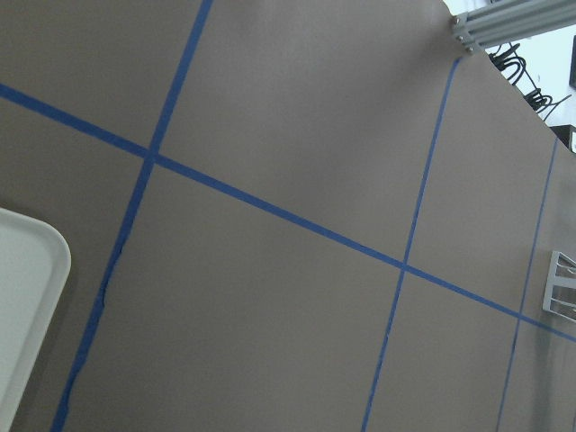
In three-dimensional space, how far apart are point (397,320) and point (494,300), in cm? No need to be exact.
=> The distance is about 25 cm.
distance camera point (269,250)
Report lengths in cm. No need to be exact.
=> About 48 cm from the camera.
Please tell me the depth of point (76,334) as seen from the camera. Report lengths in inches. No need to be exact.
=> Looks like 14 in.
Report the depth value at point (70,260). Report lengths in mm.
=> Somewhere near 358 mm.
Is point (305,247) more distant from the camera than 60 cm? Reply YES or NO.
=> NO
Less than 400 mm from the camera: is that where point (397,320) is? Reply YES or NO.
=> NO
